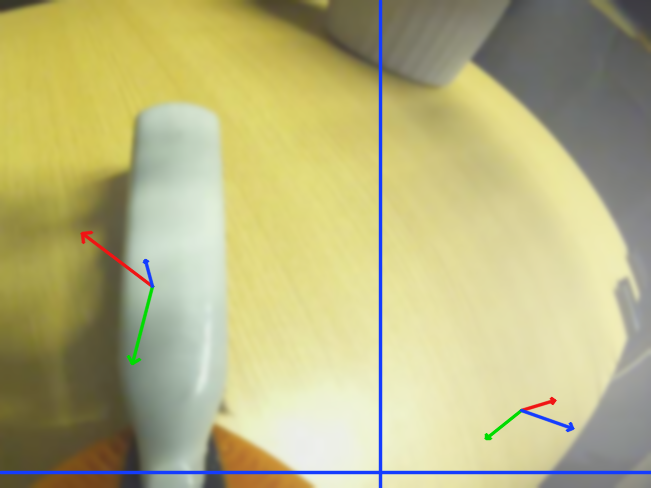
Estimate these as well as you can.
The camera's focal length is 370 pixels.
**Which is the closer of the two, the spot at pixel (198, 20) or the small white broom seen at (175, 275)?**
the small white broom seen at (175, 275)

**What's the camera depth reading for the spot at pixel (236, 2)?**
342mm

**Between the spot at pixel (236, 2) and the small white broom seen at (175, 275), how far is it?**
411mm

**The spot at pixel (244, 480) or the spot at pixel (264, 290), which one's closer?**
the spot at pixel (244, 480)

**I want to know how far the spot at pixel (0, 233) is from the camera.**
125mm

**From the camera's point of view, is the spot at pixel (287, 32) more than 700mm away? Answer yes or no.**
no

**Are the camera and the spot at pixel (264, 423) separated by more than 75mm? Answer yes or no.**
yes

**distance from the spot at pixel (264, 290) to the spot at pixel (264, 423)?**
69mm

